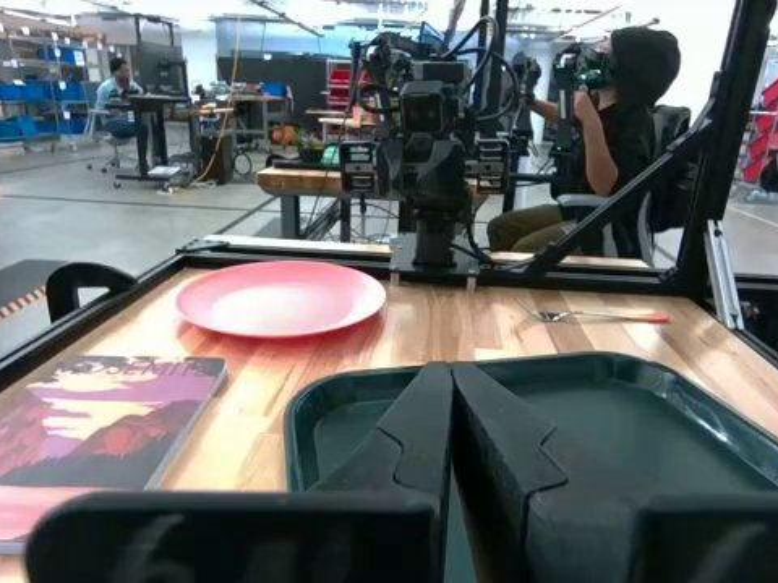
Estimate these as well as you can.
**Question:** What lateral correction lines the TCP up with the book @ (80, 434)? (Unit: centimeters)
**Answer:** Left: 25.2 centimeters

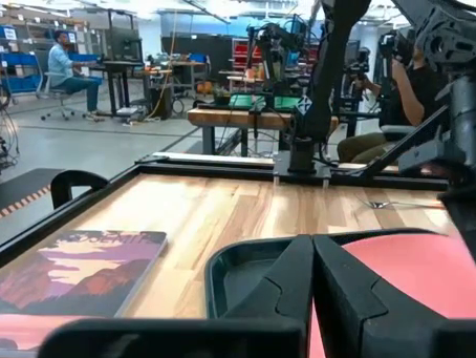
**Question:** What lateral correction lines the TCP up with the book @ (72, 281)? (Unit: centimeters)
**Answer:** Left: 25.2 centimeters

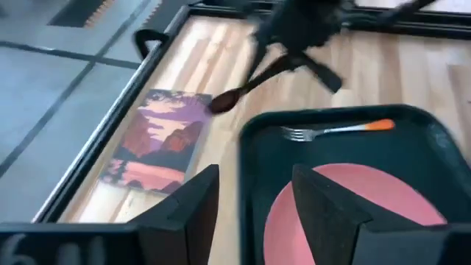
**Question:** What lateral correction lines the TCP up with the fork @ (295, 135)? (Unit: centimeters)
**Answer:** Right: 9.6 centimeters

